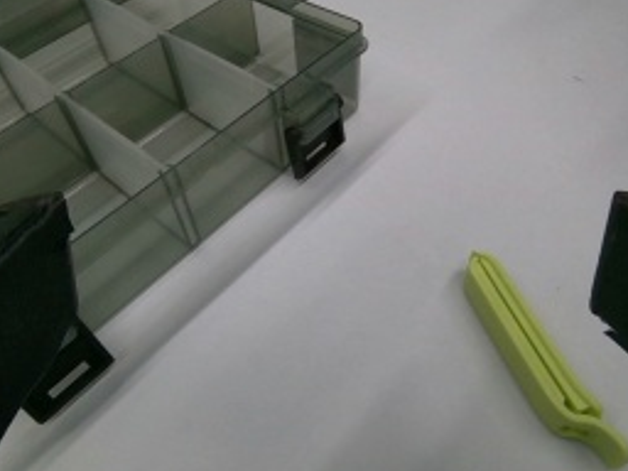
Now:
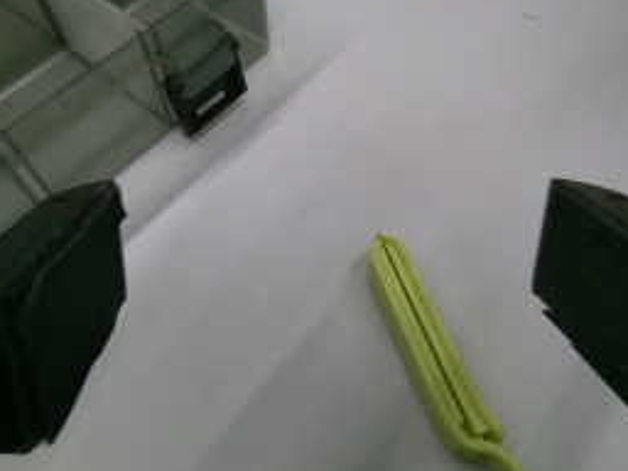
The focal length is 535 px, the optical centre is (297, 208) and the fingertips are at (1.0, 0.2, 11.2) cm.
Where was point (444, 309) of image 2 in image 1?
[536, 310]
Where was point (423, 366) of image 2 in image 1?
[523, 353]
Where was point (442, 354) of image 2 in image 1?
[539, 344]
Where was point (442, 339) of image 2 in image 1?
[538, 333]
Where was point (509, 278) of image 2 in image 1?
[581, 291]
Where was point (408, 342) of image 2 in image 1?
[508, 335]
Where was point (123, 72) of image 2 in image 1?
[258, 122]
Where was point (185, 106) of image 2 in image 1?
[299, 152]
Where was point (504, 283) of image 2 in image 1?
[582, 293]
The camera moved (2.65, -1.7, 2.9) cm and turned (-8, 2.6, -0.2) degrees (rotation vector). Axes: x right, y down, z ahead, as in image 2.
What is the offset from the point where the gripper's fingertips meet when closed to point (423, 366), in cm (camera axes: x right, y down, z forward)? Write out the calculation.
Same point in image 1: (523, 353)
Lens distortion: small
With the camera's turn undone = (523, 353) rotated by (8, -2.6, 0.2) degrees = (489, 274)
Disparity in y = 274 − 366 = -92 px
Pixels from centre = 274 − 208 = 66 px
Depth = (focal length × move down − pixels from centre × move ahead) ÷ disparity = (535 × (-1.7) − 66 × 2.9) ÷ (-92) = (-909.5 − 191.4) ÷ (-92) = -1100.9 ÷ (-92) = 12.0 cm
Right of the camera = (x − centre x) × depth ÷ focal length = (423 − 297) × 12.0 ÷ 535 = 2.8 cm
Down from the camera = (y − centre y) × depth ÷ focal length = (366 − 208) × 12.0 ÷ 535 = 3.5 cm
From the fingertips = (right, down, depth) − fingertips = (2.8, 3.5, 12.0) − (1.0, 0.2, 11.2) = (1.8, 3.3, 0.8) cm
Between the fingers? no
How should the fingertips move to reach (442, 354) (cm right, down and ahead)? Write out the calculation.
Same point in image 1: (539, 344)
Lens distortion: small
With the camera's turn undone = (539, 344) rotated by (8, -2.6, 0.2) degrees = (504, 266)
Disparity in y = 266 − 354 = -88 px
Pixels from centre = 266 − 208 = 58 px
Depth = (focal length × move down − pixels from centre × move ahead) ÷ disparity = (535 × (-1.7) − 58 × 2.9) ÷ (-88) = (-909.5 − 168.2) ÷ (-88) = -1077.7 ÷ (-88) = 12.2 cm
Right of the camera = (x − centre x) × depth ÷ focal length = (442 − 297) × 12.2 ÷ 535 = 3.3 cm
Down from the camera = (y − centre y) × depth ÷ focal length = (354 − 208) × 12.2 ÷ 535 = 3.3 cm
From the fingertips = (right, down, depth) − fingertips = (3.3, 3.3, 12.2) − (1.0, 0.2, 11.2) = (2.3, 3.1, 1.0) cm
Between the fingers? no
